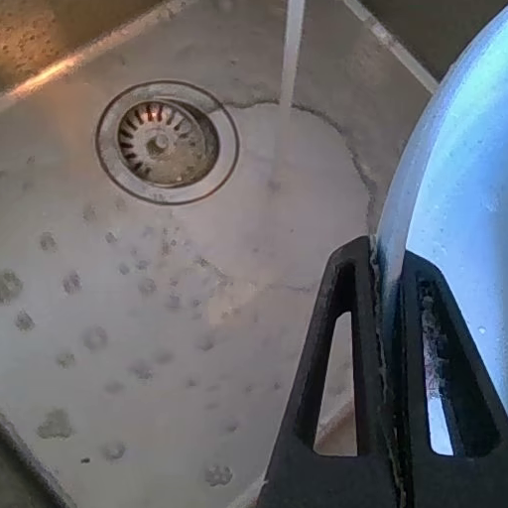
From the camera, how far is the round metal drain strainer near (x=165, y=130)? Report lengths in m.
0.540 m
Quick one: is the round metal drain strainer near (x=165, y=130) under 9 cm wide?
no
